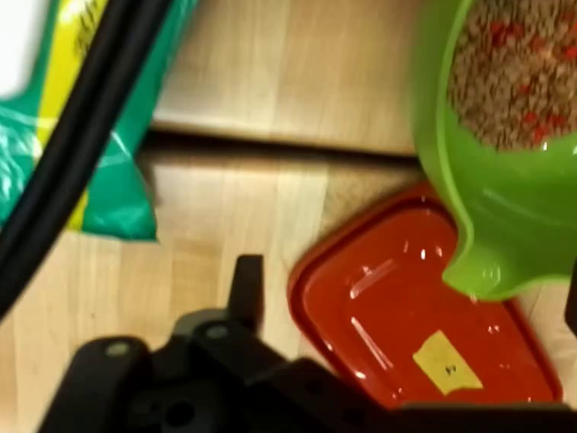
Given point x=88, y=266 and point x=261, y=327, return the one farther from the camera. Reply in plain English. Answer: Point x=88, y=266 is farther.
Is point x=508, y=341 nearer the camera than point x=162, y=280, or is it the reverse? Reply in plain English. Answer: Going with point x=162, y=280.
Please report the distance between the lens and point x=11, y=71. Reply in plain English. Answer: 207 mm from the camera.
